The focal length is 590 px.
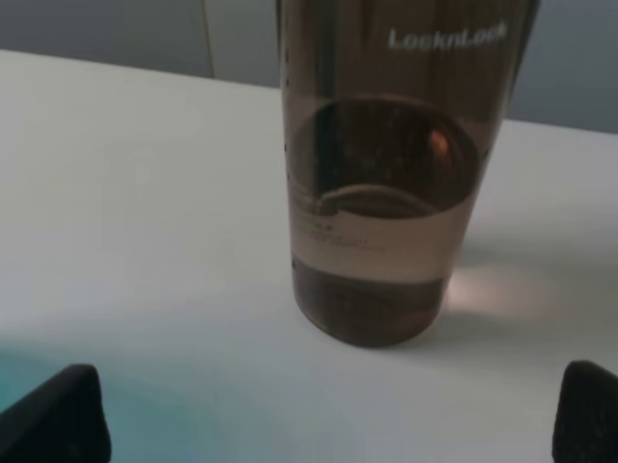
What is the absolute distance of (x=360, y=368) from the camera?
0.24 meters

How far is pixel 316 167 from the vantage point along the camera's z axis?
18.0 centimetres

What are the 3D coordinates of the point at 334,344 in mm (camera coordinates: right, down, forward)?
(10, 46, 244)

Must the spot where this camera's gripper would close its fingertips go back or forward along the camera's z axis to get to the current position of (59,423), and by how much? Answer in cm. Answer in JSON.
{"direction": "back", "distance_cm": 2.5}

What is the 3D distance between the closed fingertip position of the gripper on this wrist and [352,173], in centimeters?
7.4

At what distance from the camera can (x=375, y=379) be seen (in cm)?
23.2

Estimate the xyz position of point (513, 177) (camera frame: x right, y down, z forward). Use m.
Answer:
(0.110, -0.030, 0.324)

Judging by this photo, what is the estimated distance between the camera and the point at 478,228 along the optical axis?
29.5 centimetres

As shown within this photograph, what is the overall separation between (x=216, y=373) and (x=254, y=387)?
0.65 inches

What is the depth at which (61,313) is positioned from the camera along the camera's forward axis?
255 mm

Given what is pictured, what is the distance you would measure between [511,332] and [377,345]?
57mm

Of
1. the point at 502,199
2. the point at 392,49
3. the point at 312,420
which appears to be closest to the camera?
the point at 392,49

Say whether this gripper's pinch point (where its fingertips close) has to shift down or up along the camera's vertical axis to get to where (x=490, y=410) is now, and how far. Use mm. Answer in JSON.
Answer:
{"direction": "down", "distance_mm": 37}

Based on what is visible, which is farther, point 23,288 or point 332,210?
point 23,288

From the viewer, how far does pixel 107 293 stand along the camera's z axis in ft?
0.86

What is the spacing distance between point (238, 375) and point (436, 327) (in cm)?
8.6

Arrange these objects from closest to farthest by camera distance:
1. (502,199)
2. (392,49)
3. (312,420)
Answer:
(392,49) < (312,420) < (502,199)

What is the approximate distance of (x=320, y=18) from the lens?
143 mm

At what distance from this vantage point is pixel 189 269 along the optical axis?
27.1 centimetres

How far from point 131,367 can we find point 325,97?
14.1cm

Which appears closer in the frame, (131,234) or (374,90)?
(374,90)

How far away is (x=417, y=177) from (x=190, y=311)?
127 mm

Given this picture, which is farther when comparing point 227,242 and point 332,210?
point 227,242

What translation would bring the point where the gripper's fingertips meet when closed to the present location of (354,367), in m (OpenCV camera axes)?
(0.015, 0.024, 0.116)

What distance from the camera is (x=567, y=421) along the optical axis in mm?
106

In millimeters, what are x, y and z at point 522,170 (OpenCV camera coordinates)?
(117, -35, 329)

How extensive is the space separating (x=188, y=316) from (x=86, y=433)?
0.15 meters
